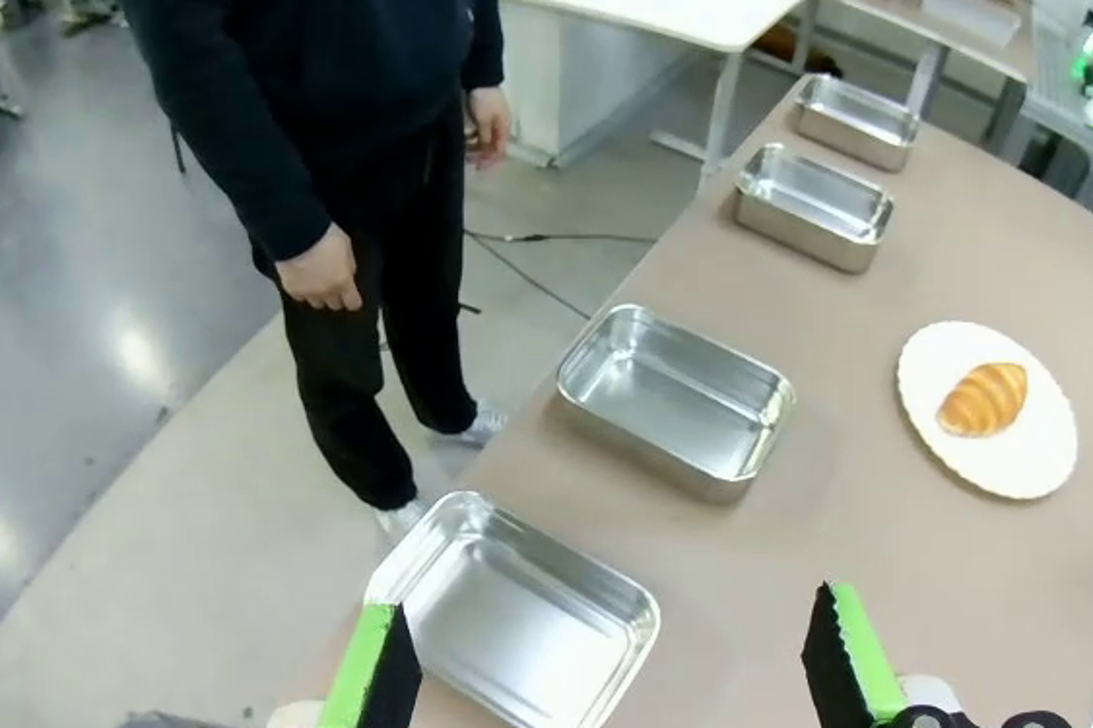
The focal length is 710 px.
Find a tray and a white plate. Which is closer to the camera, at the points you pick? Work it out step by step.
Tray: at (530, 628), depth ≈ 51.1 cm
White plate: at (1022, 463), depth ≈ 59.6 cm
Compare the depths: 51.1 < 59.6
Closer to the camera: tray
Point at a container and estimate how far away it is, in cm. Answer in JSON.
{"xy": [798, 187], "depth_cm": 82.5}
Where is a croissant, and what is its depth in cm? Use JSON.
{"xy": [983, 404], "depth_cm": 60.4}
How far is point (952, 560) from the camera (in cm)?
55.0
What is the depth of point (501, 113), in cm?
99.4
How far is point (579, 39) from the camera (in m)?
2.028
